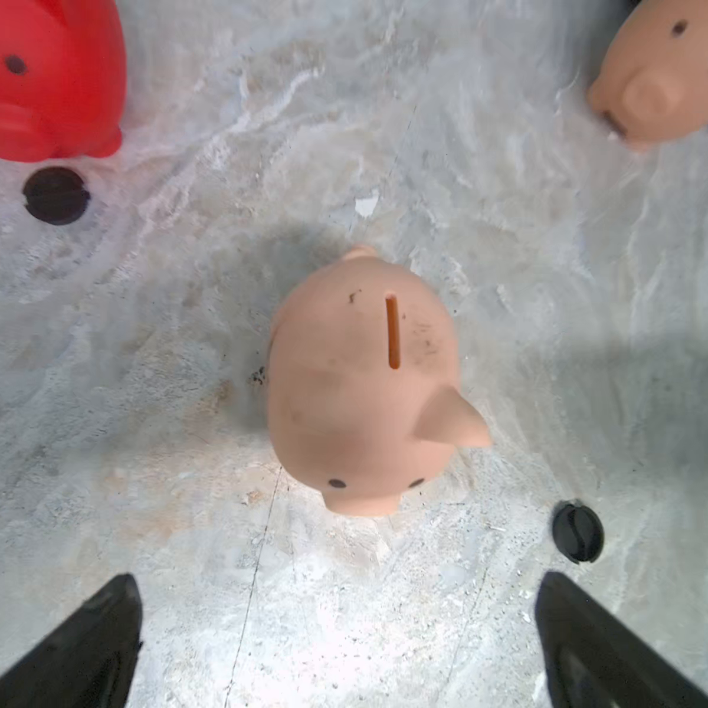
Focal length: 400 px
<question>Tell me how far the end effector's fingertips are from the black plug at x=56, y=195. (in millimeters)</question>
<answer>Around 277 mm, I'd say.</answer>
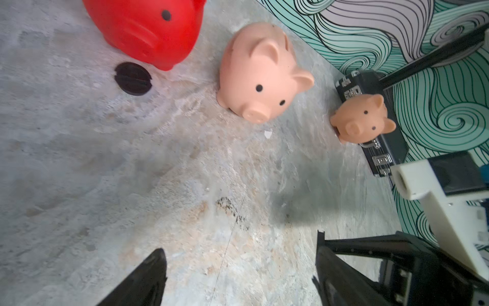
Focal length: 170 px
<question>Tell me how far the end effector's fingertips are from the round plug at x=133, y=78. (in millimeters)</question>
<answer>Around 201 mm, I'd say.</answer>
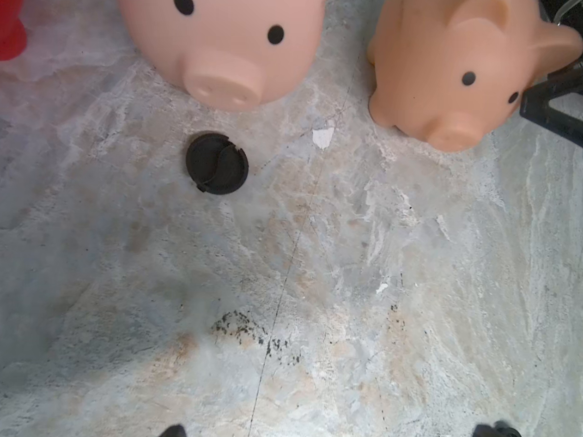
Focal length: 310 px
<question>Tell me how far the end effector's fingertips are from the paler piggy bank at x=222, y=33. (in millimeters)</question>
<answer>Around 152 mm, I'd say.</answer>
